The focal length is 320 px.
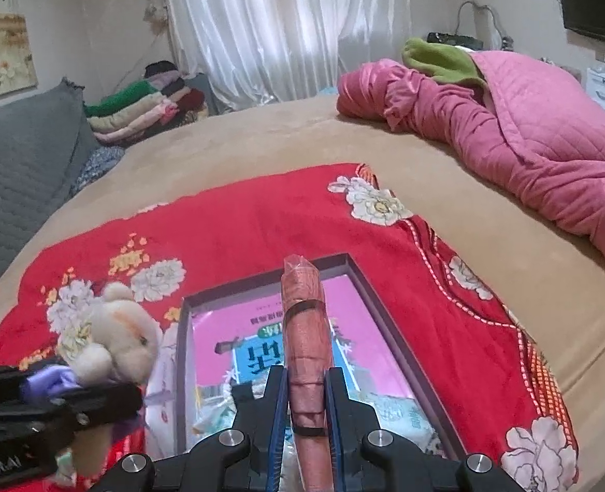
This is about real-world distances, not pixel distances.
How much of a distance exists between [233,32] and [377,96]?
1.99 metres

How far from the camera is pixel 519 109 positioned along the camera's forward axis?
0.59 meters

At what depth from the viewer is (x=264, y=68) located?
2.42 metres

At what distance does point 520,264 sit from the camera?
386mm

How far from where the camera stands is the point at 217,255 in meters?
0.51

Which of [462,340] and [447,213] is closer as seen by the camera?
[462,340]

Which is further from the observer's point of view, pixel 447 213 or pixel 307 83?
pixel 307 83

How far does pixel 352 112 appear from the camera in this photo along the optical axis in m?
1.11

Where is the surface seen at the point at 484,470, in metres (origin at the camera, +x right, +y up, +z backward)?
(0.045, -0.052, -0.054)

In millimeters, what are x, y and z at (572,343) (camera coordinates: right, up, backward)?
(314, -99, -260)

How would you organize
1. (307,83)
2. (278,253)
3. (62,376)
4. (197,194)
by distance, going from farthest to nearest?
1. (307,83)
2. (197,194)
3. (278,253)
4. (62,376)

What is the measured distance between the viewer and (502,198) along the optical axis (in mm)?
547

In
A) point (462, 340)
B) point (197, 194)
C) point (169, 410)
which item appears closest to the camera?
point (169, 410)

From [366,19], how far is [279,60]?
36.11 inches

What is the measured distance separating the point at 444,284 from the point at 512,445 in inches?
8.42

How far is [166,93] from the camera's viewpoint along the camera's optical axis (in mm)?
1979

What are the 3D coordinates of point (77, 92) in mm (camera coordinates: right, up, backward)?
(-1370, 1010, -1449)

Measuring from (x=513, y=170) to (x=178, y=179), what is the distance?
33.72 inches

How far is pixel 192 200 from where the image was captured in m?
0.69

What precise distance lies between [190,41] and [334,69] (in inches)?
50.12

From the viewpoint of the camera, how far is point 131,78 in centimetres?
218.7

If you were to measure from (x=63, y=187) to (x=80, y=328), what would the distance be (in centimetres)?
112.7

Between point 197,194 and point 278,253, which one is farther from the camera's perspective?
point 197,194
